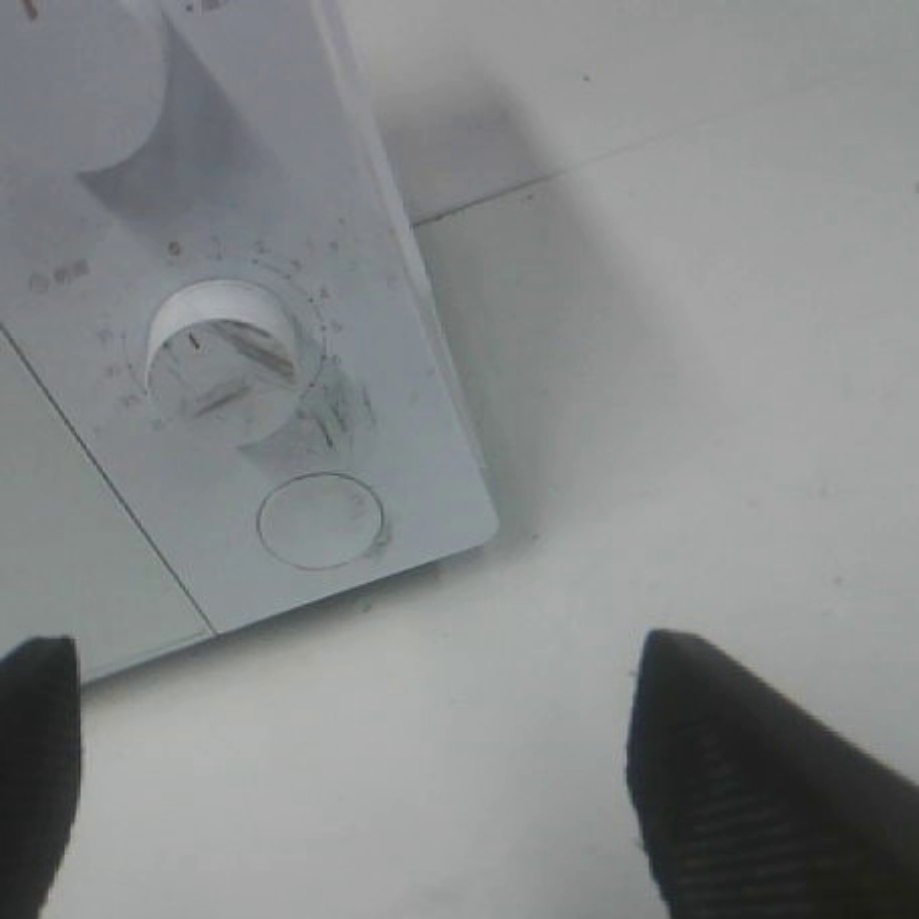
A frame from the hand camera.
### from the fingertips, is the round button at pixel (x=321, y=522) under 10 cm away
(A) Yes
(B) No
B

